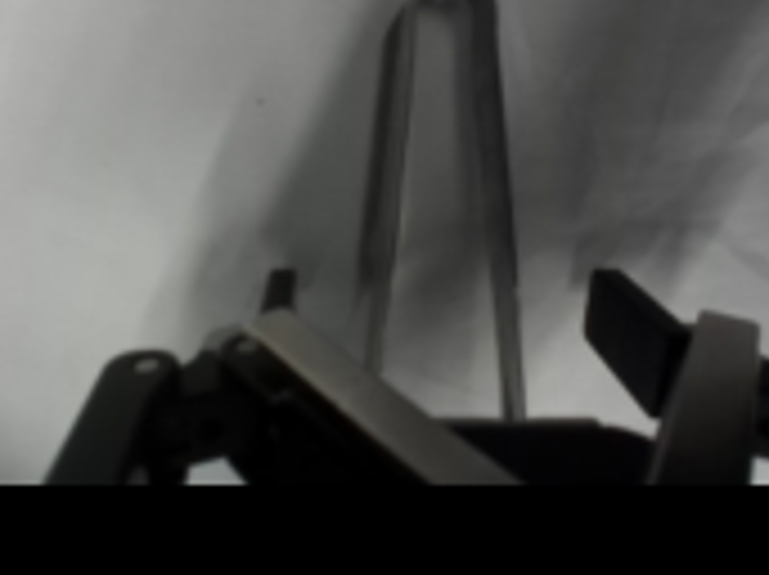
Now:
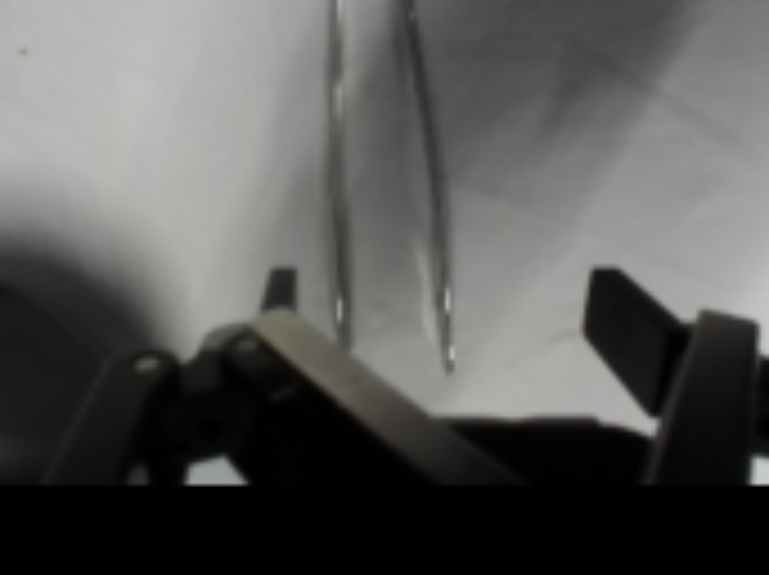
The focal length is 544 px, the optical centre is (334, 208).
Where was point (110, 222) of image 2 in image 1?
[16, 461]
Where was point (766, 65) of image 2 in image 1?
out of view
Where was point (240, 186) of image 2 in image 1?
hidden
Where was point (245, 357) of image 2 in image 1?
on the gripper
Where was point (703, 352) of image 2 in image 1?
on the gripper
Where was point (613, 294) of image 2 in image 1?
on the gripper
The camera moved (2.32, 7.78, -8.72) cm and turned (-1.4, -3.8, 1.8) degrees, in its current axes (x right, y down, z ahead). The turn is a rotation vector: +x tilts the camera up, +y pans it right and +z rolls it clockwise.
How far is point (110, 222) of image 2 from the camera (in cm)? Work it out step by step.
Same point in image 1: (16, 461)
Lens distortion: small
Without the rotation = (16, 461) rotated by (1.4, 3.8, -1.8) degrees = (73, 445)
Parallax in y = 445 - 222 = 223 px
Pixels from centre = 445 - 208 = 237 px
Depth = (focal length * move down - pixels from centre * move ahead) / parallax = (544 * 7.78 - 237 * (-8.72)) / 223 = (4232.32 - (-2066.64)) / 223 = 6298.96 / 223 = 28.2 cm
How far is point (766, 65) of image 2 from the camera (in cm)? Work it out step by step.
Same point in image 1: out of view, so can't triangulate
Estimated depth ≈ 24.9 cm
